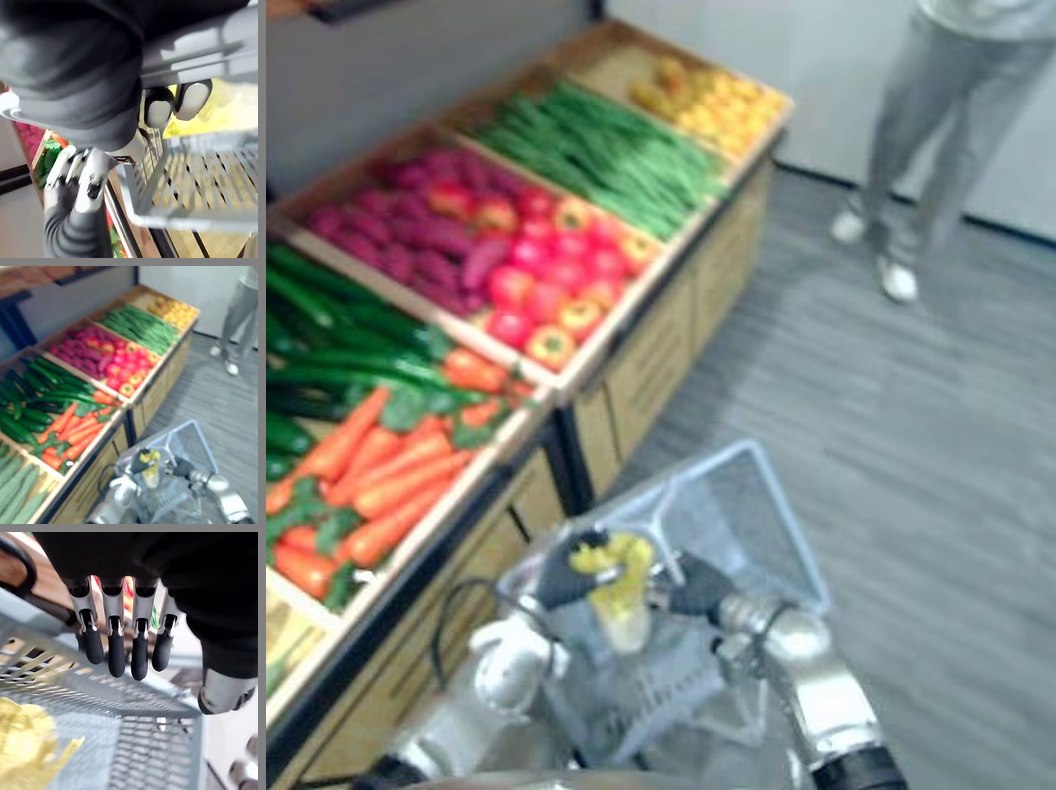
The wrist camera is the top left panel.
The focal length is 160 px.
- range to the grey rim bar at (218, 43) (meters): 0.068
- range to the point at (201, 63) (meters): 0.080
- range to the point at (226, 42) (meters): 0.068
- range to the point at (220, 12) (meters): 0.062
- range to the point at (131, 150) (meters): 0.105
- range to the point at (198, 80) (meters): 0.092
